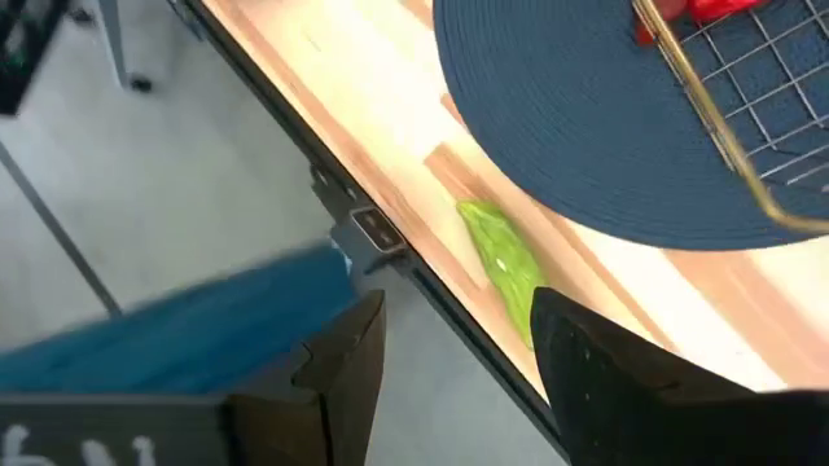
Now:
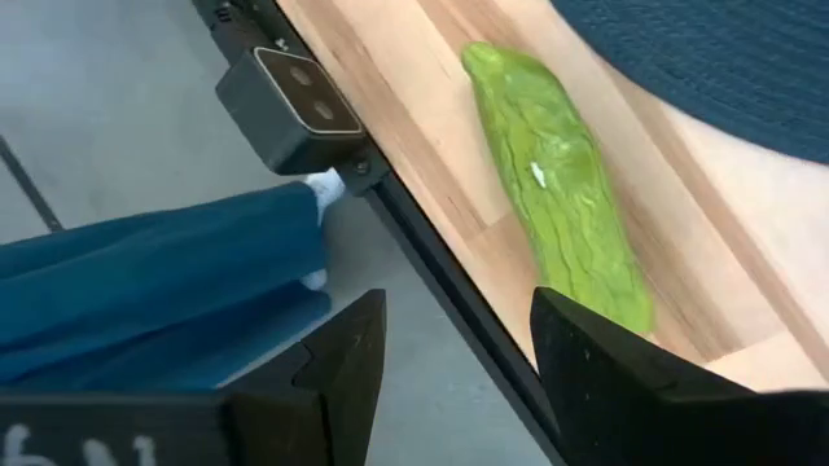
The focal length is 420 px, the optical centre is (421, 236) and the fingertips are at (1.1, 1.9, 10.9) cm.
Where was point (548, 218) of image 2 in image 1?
[508, 286]
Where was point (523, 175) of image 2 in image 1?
[494, 265]
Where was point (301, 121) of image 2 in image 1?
[377, 247]
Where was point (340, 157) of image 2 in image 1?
[393, 257]
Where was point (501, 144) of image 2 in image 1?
[481, 249]
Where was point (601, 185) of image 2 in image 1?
[534, 269]
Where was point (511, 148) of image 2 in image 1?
[486, 251]
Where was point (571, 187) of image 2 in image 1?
[518, 270]
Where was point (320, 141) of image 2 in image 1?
[386, 255]
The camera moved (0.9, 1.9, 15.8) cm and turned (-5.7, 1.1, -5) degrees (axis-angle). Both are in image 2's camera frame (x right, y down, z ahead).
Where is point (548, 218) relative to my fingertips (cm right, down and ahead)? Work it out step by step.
In image 1: (508, 286)
Lens distortion: small
Without the rotation = (508, 286) rotated by (5.7, -1.1, 5) degrees = (496, 251)
Disparity in x = 496 - 548 = -52 px
Pixels from centre = 496 - 421 = 75 px
Depth = (focal length * move right - pixels from centre * move ahead) / disparity = (420 * 0.9 - 75 * 15.8) / (-52) = (378 - 1185) / (-52) = -807 / (-52) = 15.5 cm
Right of the camera = (x - centre x) * depth / focal length = (548 - 421) * 15.5 / 420 = 4.7 cm
Down from the camera = (y - centre y) * depth / focal length = (218 - 236) * 15.5 / 420 = -0.7 cm
Offset = (right, down, depth) - fingertips = (4.7, -0.7, 15.5) - (1.1, 1.9, 10.9) = (3.6, -2.6, 4.6) cm
Would closing now pinch that exact spot? no
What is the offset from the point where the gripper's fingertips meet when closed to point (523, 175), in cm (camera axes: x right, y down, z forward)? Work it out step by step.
In image 1: (494, 265)
Lens distortion: small
Without the rotation = (494, 265) rotated by (5.7, -1.1, 5) degrees = (485, 229)
Disparity in y = 229 - 175 = 54 px
Pixels from centre = 229 - 236 = -7 px
Depth = (focal length * move down - pixels from centre * move ahead) / disparity = (420 * 1.9 - (-7) * 15.8) / 54 = (798 - (-110.6)) / 54 = 908.6 / 54 = 16.8 cm
Right of the camera = (x - centre x) * depth / focal length = (523 - 421) * 16.8 / 420 = 4.1 cm
Down from the camera = (y - centre y) * depth / focal length = (175 - 236) * 16.8 / 420 = -2.4 cm
Offset = (right, down, depth) - fingertips = (4.1, -2.4, 16.8) - (1.1, 1.9, 10.9) = (3.0, -4.3, 5.9) cm
Would closing now pinch that exact spot? no
